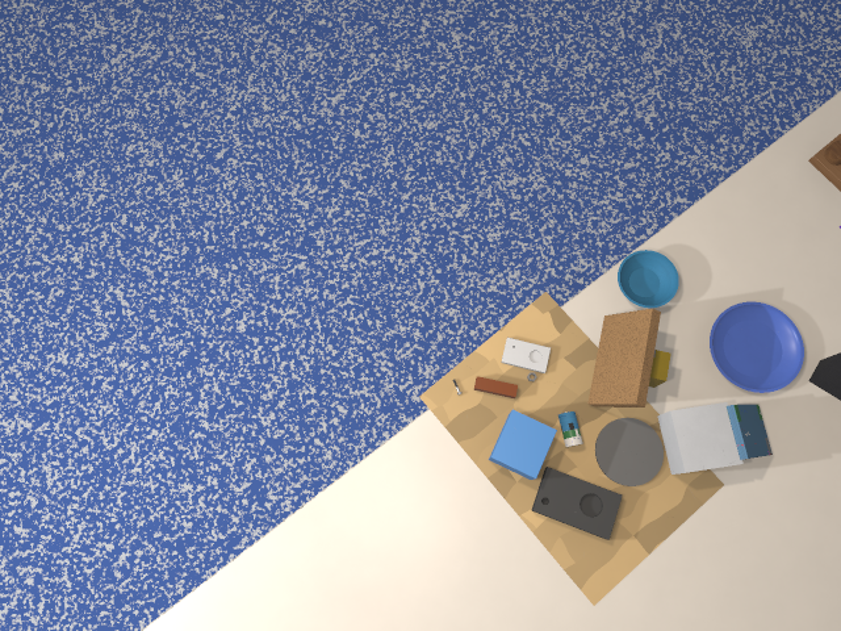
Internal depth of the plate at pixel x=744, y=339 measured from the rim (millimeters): 14
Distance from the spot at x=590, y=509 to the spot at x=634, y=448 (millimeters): 114
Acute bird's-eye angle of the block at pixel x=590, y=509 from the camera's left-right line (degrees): 21
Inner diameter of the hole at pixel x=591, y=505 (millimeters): 34
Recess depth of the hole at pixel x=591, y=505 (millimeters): 10
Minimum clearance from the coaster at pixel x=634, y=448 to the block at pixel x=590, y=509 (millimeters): 16
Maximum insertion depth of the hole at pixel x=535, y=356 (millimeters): 3
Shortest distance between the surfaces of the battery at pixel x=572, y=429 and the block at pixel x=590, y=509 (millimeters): 38
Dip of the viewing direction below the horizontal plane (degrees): 75
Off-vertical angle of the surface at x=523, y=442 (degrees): 90
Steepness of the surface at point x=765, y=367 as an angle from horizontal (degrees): 1
